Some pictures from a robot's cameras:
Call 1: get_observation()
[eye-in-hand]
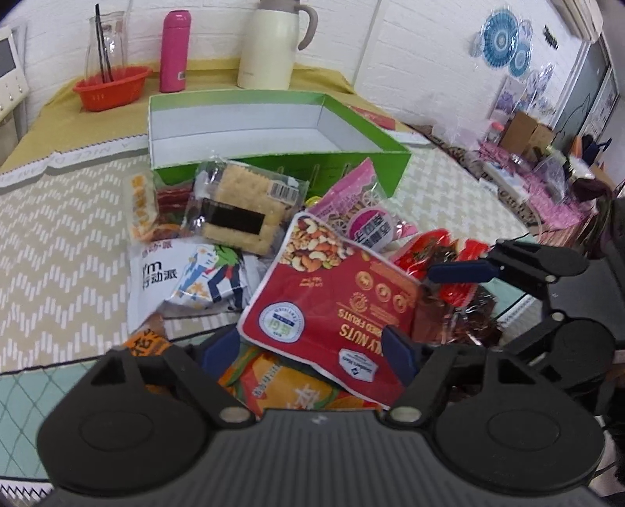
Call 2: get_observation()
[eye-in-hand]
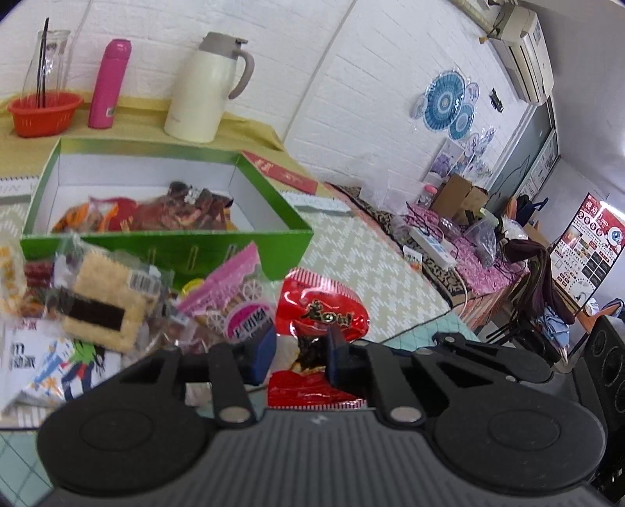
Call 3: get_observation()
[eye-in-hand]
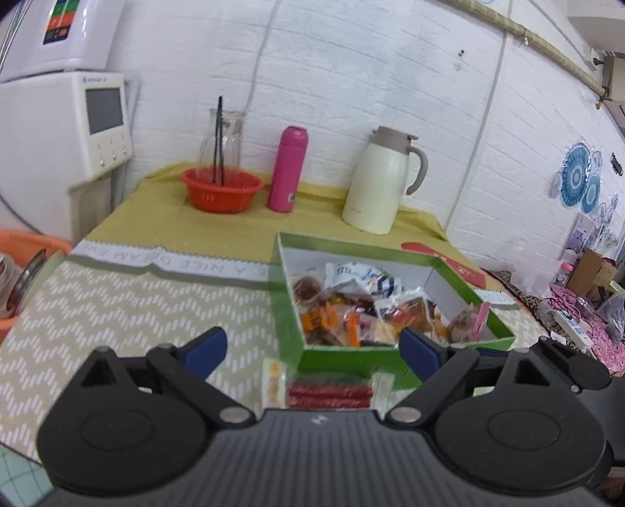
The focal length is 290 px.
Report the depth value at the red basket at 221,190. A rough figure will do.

Its depth is about 51cm.

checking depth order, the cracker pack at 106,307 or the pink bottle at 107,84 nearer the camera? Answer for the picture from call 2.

The nearer one is the cracker pack.

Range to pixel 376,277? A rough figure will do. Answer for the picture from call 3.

I'd estimate 36cm.

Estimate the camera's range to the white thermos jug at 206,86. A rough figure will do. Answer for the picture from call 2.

The camera is 50cm from the white thermos jug at 206,86.

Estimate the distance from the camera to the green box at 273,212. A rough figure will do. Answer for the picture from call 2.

The camera is 35cm from the green box at 273,212.

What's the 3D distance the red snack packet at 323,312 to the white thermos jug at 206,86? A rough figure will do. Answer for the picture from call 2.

It's about 58cm.

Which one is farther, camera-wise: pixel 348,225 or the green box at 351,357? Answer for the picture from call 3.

The more distant is pixel 348,225.

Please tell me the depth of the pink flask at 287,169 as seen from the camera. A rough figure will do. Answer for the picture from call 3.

Its depth is about 62cm.

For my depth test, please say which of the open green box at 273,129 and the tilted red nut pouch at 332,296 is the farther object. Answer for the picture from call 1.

My answer is the open green box.

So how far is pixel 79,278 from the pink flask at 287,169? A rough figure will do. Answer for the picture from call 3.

Close to 47cm.

